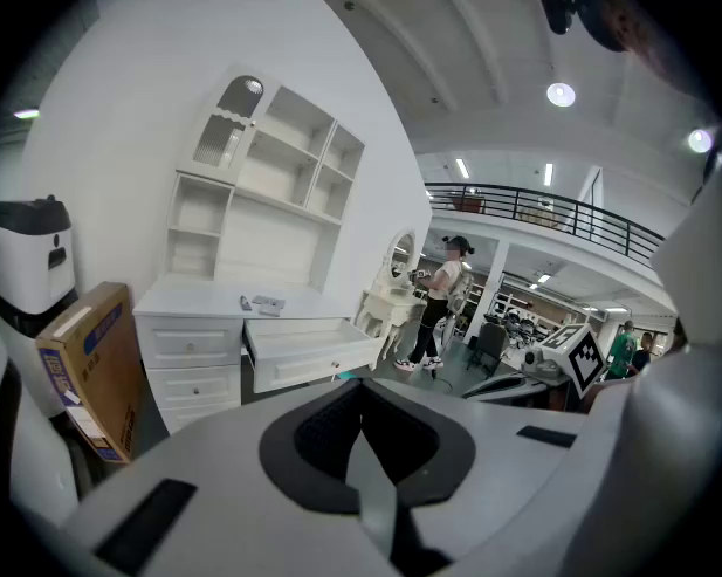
camera depth of the spot at pixel x=487, y=197 (millimetres) = 3710
camera depth of the spot at pixel x=300, y=355 (millimetres) = 543
camera depth of the spot at pixel x=391, y=128 (millimetres) = 1453
camera depth of the spot at pixel x=427, y=328 (millimetres) = 2057
camera depth of the spot at pixel x=306, y=373 (millimetres) = 586
camera depth of the spot at pixel x=207, y=260 (millimetres) = 880
measured depth of the spot at pixel x=251, y=361 (millimetres) = 534
